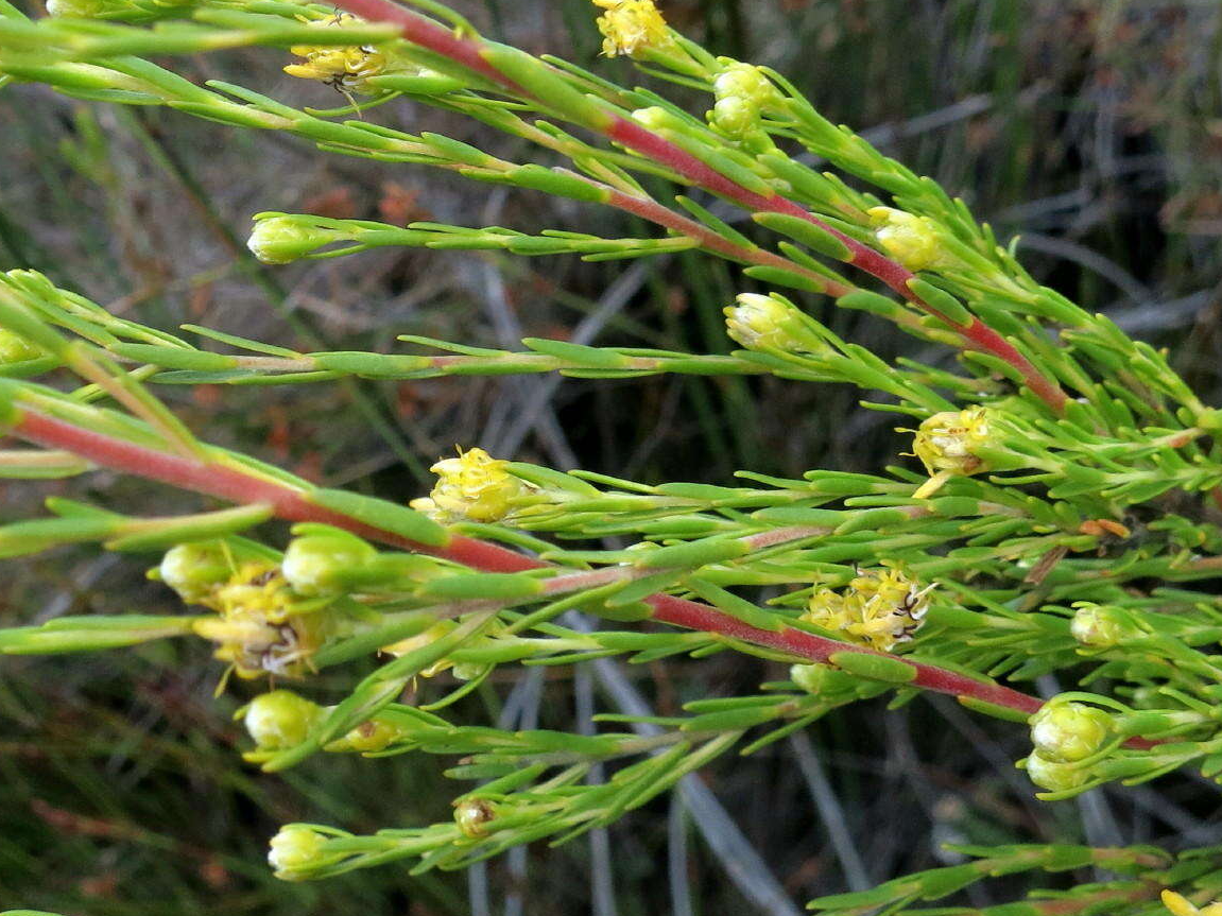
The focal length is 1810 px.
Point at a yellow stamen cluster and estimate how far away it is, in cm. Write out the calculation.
Pixel: (261, 625)
Edges: (206, 600), (316, 646)
Apparent span = √((316 - 206)² + (646 - 600)²) = 119 px
Physical span ≈ 1.1 cm
Distance from the camera = focal length × physical span / apparent span = 1810 × 1.1 / 119 = 16.7 cm
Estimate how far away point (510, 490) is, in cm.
20.3
